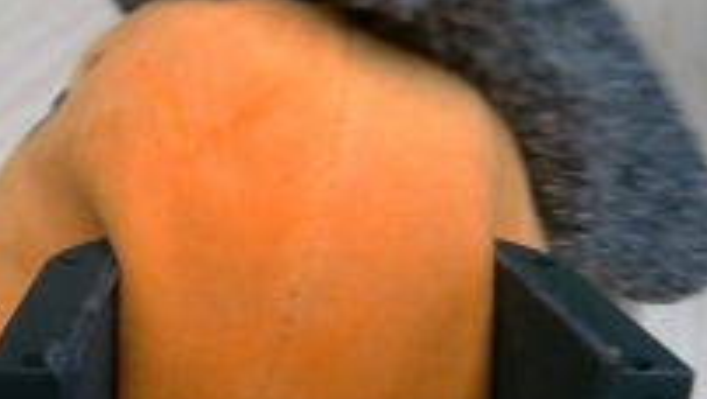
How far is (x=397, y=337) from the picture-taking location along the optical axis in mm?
82

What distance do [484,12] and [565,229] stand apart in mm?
61

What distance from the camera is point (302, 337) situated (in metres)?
0.078

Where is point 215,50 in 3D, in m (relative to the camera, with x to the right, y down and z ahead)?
(-0.016, -0.017, 0.088)

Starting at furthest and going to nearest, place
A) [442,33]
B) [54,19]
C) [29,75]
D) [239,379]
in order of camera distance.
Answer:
[54,19] → [29,75] → [442,33] → [239,379]

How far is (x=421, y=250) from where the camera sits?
0.085m

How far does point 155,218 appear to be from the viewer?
3.20 inches

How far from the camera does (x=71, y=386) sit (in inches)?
2.54

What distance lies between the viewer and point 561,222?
15.5cm

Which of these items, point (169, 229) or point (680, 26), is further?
point (680, 26)

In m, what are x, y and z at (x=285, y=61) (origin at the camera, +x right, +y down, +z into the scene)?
(-0.008, -0.016, 0.088)

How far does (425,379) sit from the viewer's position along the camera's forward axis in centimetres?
8.4

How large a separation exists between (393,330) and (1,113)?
232mm

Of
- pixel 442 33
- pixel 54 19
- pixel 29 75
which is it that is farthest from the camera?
pixel 54 19

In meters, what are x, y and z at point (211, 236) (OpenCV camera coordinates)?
(-0.015, 0.004, 0.080)

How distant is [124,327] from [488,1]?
65mm

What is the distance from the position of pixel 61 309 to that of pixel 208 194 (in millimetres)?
20

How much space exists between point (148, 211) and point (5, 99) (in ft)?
0.726

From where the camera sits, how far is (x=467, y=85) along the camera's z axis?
106mm

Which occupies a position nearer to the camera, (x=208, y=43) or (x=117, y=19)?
(x=208, y=43)

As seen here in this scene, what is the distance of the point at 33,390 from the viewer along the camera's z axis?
0.203 ft

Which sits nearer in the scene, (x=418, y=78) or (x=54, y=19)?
(x=418, y=78)

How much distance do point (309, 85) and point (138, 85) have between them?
0.78 inches
